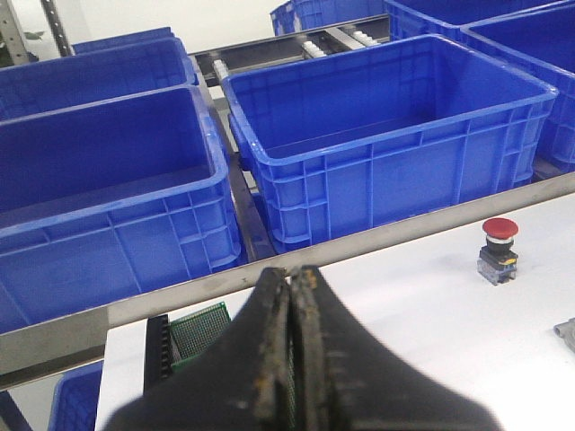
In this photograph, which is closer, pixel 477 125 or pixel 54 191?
pixel 477 125

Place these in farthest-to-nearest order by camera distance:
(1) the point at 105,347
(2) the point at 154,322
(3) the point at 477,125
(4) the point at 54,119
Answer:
(4) the point at 54,119
(3) the point at 477,125
(1) the point at 105,347
(2) the point at 154,322

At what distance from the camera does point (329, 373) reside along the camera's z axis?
70 millimetres

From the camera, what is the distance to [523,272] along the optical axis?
56.0cm

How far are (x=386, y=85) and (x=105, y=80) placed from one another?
2.062 ft

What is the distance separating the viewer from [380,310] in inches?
21.21

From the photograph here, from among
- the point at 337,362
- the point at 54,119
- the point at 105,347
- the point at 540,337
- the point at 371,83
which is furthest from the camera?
the point at 371,83

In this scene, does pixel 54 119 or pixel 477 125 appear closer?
pixel 477 125

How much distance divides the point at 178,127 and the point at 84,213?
328mm

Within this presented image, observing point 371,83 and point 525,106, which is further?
point 371,83

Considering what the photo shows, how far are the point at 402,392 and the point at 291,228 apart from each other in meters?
0.540

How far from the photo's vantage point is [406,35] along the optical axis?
1038mm

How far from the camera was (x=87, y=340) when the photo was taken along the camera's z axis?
0.588 meters

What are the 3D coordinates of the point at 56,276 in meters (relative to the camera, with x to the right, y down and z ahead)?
(-0.279, 0.097, 0.533)

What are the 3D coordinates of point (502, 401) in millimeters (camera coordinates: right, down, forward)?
(200, 192, 414)

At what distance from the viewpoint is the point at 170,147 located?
804 mm

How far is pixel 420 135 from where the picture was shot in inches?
22.44

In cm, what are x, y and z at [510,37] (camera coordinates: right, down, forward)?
(44.6, -31.7, 89.0)

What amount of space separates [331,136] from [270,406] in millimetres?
831

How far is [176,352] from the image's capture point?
441 mm

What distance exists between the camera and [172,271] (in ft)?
1.907

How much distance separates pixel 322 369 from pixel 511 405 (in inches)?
16.59

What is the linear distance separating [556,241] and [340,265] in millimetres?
291
